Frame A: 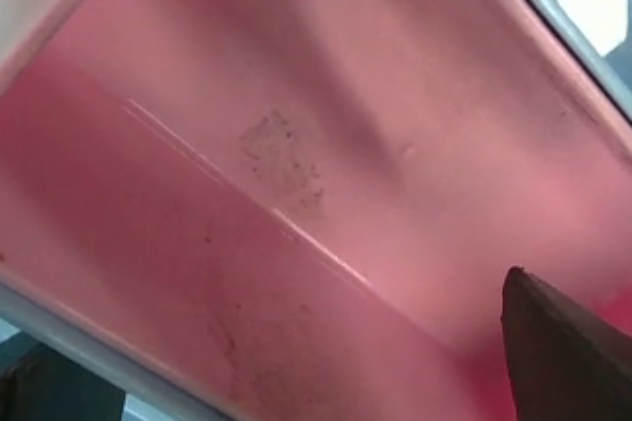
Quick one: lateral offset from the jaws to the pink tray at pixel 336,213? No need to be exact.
My estimate is 4 millimetres to the right.

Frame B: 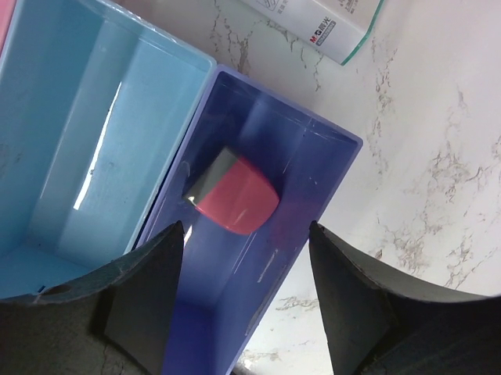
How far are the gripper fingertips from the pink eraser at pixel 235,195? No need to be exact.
Distance is 42 millimetres.

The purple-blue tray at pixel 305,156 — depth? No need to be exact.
The depth is 191 millimetres.

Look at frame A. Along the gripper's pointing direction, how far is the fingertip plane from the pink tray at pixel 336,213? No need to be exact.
About 32 millimetres.

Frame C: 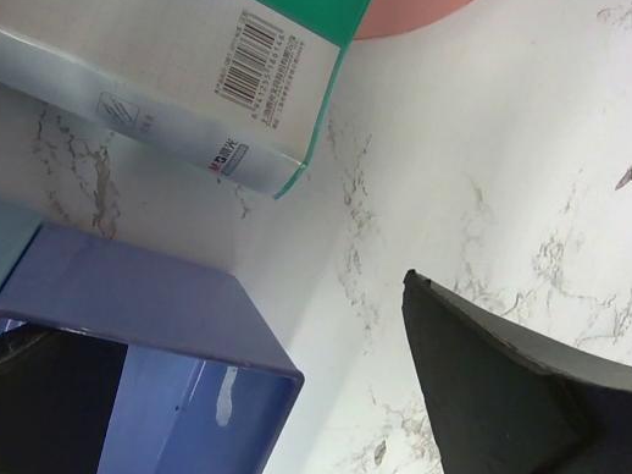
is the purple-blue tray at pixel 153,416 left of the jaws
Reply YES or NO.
YES

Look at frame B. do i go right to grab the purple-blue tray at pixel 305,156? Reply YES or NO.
YES

